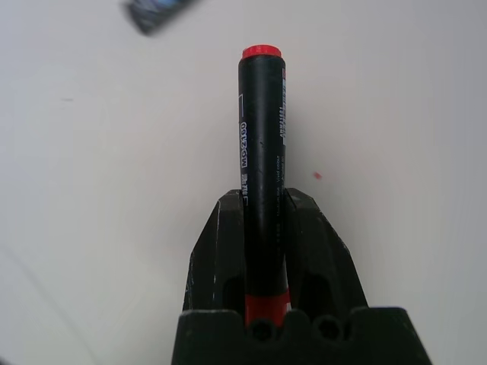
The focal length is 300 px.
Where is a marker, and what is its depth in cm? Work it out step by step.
Position in the image: (261, 66)
Edge pixels: (241, 185), (284, 185)
Size in the image = 284 - 241 = 43 px
Actual size ≈ 1.6 cm
Depth = focal length · actual size / size in the image = 300 · 1.6 / 43 = 11.2 cm
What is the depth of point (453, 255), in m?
0.229
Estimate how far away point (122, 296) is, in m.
0.180
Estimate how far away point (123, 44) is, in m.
0.177
